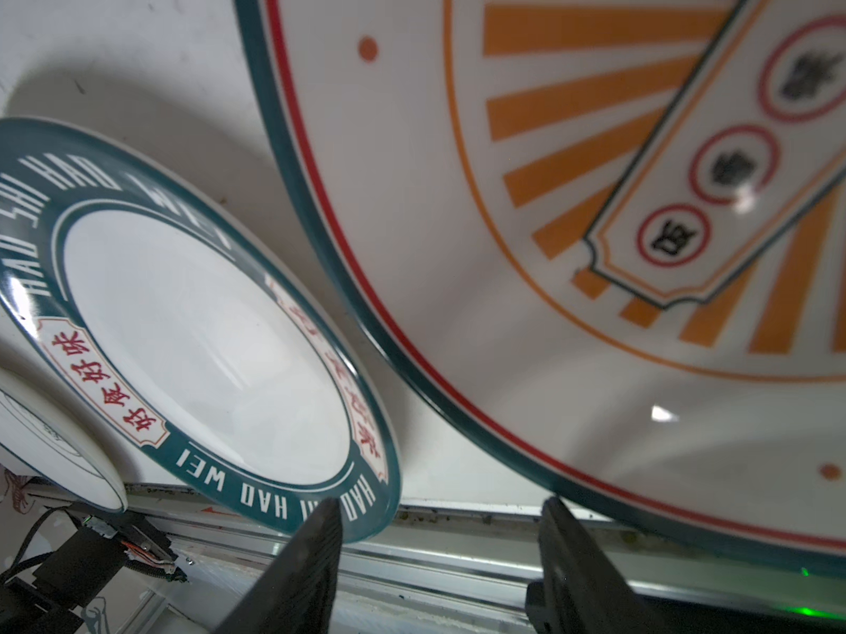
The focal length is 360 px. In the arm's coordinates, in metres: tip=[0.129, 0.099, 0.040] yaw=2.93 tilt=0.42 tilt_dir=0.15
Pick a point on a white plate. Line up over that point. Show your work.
White plate: pixel (36, 439)
Spot straight below the gripper: (467, 435)
Error right in the image ≈ -0.383 m
Error up in the image ≈ -0.170 m
Image right, in the arm's axes = (cos(yaw), sin(yaw)) = (cos(2.93), sin(2.93)) = (-0.978, 0.210)
Image up, in the arm's axes = (-sin(yaw), cos(yaw)) = (-0.210, -0.978)
Move = error right × image right + error up × image up = -0.383 × (-0.978, 0.210) + (-0.170) × (-0.210, -0.978) = (0.410, 0.086) m
New position = tip + move = (0.129, 0.099) + (0.410, 0.086) = (0.539, 0.185) m
Distance to move = √(0.410² + 0.086²) = 0.419 m
Already lined up (within 0.02 m)? 0.419 ≥ 0.02, so no
